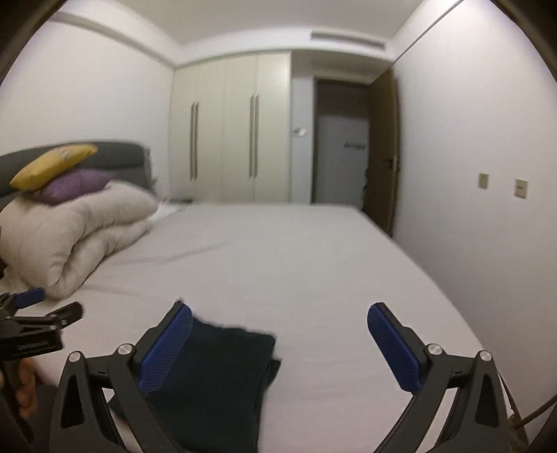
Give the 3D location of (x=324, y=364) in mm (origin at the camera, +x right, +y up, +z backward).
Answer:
(72, -201, -303)

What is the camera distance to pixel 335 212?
4.364 ft

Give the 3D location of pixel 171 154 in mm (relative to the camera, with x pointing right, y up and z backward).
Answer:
(-1303, 1029, -2184)

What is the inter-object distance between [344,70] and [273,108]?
1.350 metres

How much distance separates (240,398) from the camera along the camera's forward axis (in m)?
0.236

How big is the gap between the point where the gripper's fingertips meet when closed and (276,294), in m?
0.385

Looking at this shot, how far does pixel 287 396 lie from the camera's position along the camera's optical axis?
9.63 inches

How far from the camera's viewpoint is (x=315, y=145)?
280.1 centimetres

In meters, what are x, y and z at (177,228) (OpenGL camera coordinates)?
(-0.528, 0.062, -1.012)

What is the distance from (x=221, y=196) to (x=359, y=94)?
280.9 centimetres

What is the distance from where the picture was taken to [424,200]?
152.4cm

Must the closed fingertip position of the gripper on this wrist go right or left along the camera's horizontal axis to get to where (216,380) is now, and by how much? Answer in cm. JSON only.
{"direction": "left", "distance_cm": 9.7}

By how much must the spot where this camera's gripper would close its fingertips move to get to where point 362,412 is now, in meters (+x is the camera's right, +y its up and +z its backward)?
(0.111, -0.197, -0.076)

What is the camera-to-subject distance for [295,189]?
2.700 metres

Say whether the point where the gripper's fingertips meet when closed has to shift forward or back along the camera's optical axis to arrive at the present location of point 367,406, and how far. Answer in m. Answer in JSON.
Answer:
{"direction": "forward", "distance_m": 0.085}

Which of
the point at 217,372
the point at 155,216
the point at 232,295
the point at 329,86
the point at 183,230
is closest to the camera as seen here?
the point at 217,372

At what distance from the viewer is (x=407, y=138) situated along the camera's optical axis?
5.619 feet

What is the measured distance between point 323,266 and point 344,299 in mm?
178

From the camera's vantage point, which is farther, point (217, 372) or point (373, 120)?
point (373, 120)

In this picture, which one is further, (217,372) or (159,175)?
(159,175)

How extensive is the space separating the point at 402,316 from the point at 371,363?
0.161 m

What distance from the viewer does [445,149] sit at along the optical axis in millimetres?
1163

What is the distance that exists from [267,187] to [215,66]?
5.409 feet

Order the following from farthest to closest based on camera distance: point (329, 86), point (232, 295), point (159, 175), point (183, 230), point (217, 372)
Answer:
1. point (329, 86)
2. point (159, 175)
3. point (183, 230)
4. point (232, 295)
5. point (217, 372)

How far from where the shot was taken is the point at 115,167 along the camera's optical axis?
1.249 metres

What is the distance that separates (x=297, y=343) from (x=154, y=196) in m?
2.023
